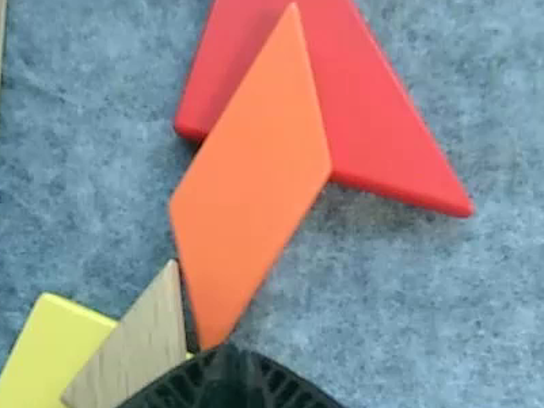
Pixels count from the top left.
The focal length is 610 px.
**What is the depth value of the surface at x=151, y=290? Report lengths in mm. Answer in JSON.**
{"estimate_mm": 122}

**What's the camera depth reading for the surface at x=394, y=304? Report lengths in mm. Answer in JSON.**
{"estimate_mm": 135}

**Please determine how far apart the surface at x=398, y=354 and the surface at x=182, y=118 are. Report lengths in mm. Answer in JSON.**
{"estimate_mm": 71}

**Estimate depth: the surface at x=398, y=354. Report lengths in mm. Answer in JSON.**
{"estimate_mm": 132}

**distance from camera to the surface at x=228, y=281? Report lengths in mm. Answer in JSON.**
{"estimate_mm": 125}

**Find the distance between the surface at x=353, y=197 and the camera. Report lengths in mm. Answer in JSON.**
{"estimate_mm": 140}

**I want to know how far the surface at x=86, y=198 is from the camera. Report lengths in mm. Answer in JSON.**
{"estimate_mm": 142}

